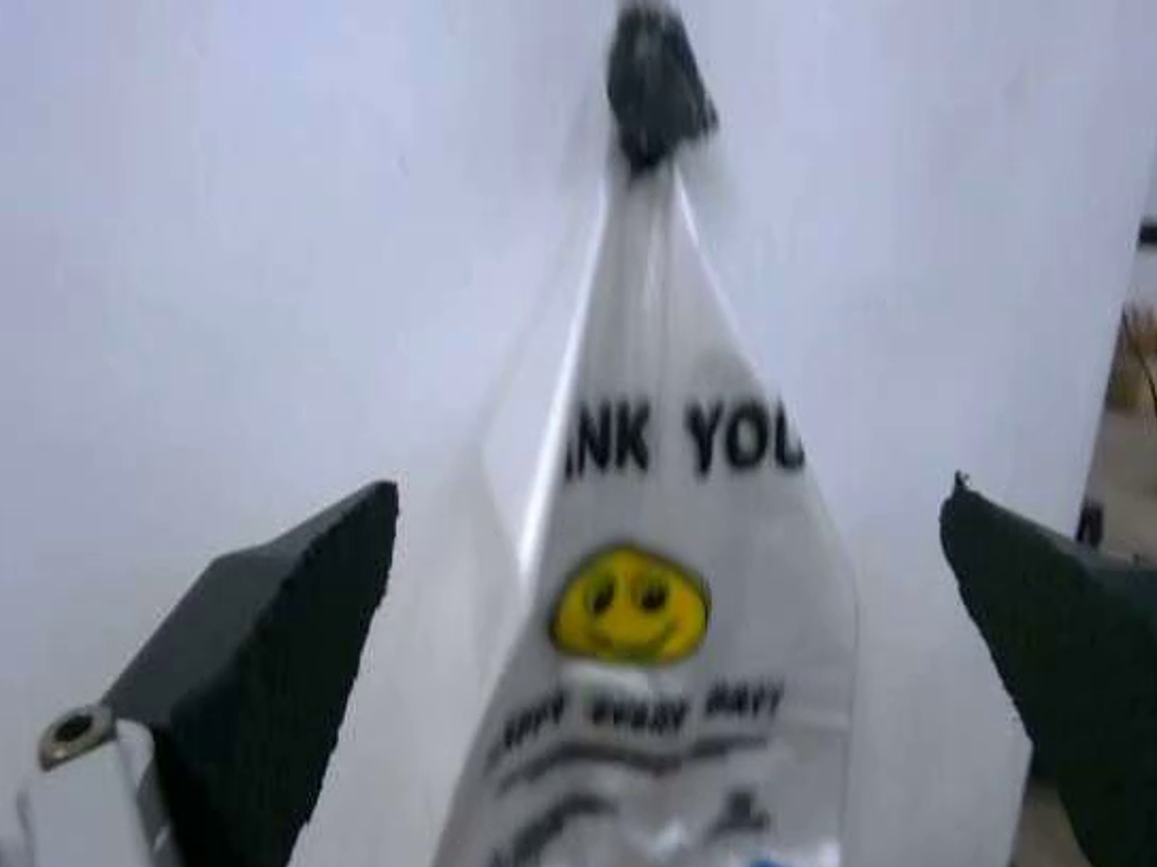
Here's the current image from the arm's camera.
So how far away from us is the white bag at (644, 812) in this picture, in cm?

It's about 48.1 centimeters away.

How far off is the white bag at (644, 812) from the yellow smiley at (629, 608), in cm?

I get 11.4 centimeters.

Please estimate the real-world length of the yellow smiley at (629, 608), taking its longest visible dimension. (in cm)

It comes to about 9.5 centimeters.

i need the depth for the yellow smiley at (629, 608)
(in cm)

45.4 centimeters.

